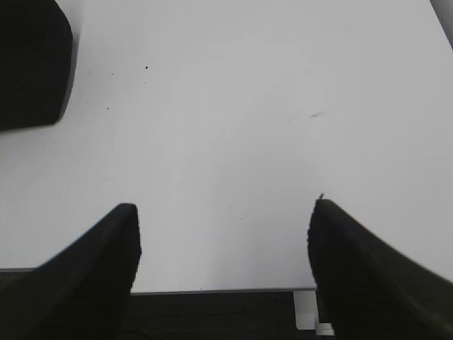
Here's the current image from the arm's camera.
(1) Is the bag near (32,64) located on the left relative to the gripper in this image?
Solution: yes
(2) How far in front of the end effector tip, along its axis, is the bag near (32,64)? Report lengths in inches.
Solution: 11.6 inches from the fingertips.
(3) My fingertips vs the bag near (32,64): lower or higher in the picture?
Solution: The fingertips are lower in the picture.
